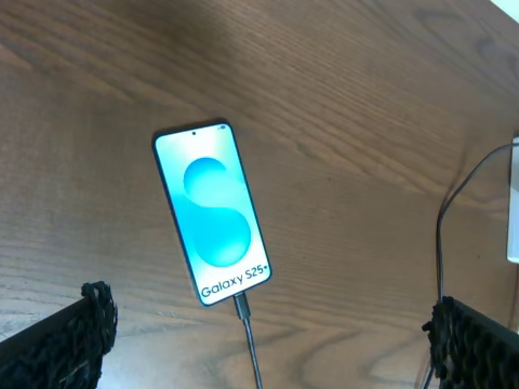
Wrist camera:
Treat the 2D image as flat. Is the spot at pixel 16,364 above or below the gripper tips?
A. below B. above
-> A
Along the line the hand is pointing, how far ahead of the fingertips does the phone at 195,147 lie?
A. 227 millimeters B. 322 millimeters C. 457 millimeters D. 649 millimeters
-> A
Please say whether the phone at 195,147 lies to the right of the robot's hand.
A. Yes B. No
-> B
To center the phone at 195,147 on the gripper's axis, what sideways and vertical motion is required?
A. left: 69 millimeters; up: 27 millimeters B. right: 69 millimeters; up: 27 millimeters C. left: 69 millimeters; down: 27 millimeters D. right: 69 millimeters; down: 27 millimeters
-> C
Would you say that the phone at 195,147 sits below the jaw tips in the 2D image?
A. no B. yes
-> A
